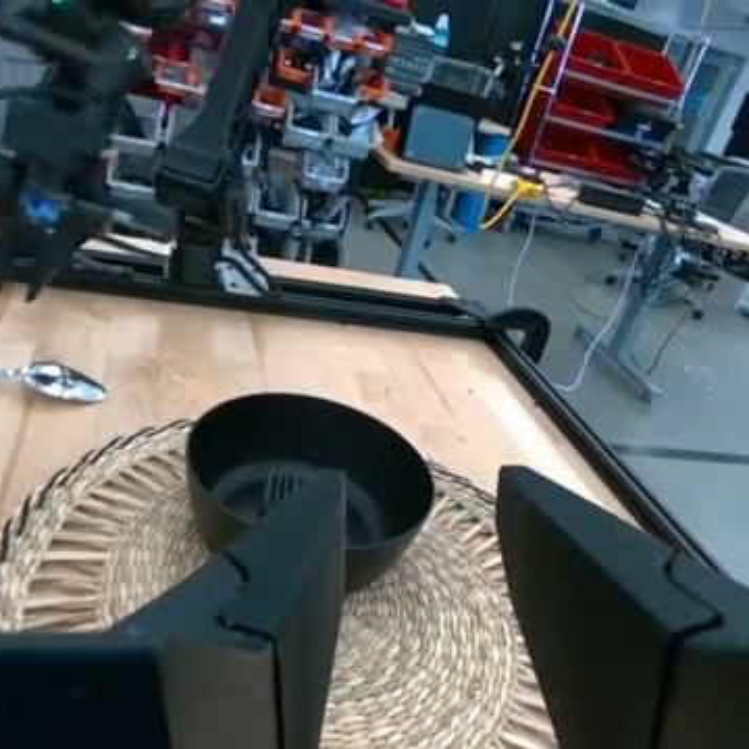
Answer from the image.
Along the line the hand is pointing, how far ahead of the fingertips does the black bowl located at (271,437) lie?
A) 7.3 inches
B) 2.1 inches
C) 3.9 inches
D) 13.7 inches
D
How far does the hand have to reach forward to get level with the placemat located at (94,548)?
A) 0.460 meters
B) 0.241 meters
B
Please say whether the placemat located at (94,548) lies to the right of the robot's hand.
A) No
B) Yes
A
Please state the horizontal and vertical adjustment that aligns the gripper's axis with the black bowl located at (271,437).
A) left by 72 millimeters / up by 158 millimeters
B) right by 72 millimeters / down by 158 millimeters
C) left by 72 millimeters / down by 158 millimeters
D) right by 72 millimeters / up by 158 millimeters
C
